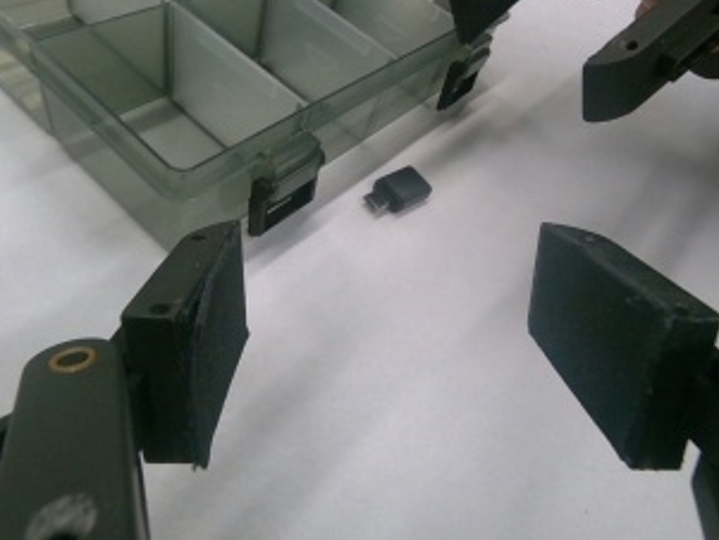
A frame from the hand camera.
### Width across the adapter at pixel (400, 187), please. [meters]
I'd estimate 0.016 m.

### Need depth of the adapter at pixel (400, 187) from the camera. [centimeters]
Looks like 19.7 cm.

